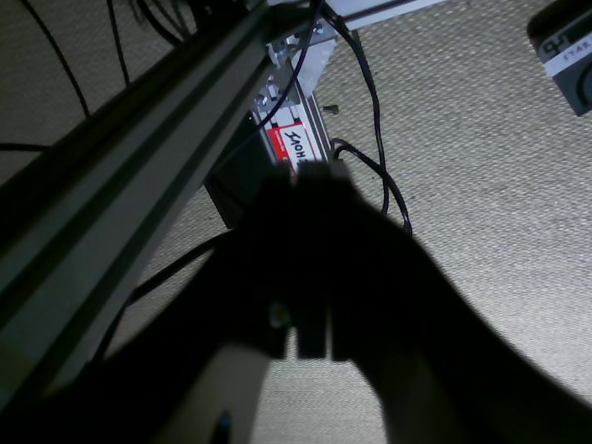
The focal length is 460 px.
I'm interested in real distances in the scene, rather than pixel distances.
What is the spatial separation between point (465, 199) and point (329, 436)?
72.9 centimetres

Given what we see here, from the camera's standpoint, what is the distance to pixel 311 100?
58.0 centimetres

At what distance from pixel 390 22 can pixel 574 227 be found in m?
0.395

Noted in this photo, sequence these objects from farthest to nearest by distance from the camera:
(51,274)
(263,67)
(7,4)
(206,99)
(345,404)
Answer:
(345,404) → (7,4) → (263,67) → (206,99) → (51,274)

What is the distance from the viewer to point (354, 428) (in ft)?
3.486

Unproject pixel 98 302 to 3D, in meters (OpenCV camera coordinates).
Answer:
(-0.087, 0.036, 0.210)

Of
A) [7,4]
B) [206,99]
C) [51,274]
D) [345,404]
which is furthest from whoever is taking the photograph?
[345,404]

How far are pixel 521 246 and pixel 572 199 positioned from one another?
0.102 metres

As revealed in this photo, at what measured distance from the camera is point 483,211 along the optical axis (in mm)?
655

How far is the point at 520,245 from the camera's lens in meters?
0.677

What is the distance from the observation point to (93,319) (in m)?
0.204

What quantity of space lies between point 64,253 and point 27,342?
0.039m

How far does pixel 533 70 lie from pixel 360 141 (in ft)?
0.742

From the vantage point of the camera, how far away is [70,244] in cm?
20.3

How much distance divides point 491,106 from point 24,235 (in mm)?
532

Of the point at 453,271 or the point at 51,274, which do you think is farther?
the point at 453,271

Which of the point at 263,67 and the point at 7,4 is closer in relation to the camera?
the point at 263,67

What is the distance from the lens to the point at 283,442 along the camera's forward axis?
3.795ft

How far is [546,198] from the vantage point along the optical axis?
24.45 inches

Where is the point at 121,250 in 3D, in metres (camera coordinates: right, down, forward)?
(-0.085, 0.014, 0.231)

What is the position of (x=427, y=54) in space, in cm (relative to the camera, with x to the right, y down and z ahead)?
(15.7, -19.9, 53.7)

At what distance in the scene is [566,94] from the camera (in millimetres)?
498

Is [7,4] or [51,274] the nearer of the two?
[51,274]
